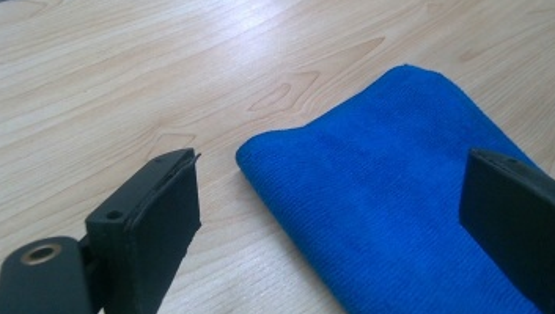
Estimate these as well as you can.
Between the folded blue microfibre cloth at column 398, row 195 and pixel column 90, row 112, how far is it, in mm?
Pixel column 90, row 112 and the folded blue microfibre cloth at column 398, row 195 sit about 190 mm from each other.
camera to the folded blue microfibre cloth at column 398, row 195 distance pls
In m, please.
Measured from the camera, the folded blue microfibre cloth at column 398, row 195 is 0.190 m away.
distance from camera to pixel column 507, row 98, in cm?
The range from the camera to pixel column 507, row 98 is 24.3 cm.
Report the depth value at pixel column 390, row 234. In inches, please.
Along the camera's viewing axis, pixel column 390, row 234 is 6.9 in out.
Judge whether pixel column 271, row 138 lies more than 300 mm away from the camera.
no
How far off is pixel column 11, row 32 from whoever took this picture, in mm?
From the lens, pixel column 11, row 32 is about 244 mm away.
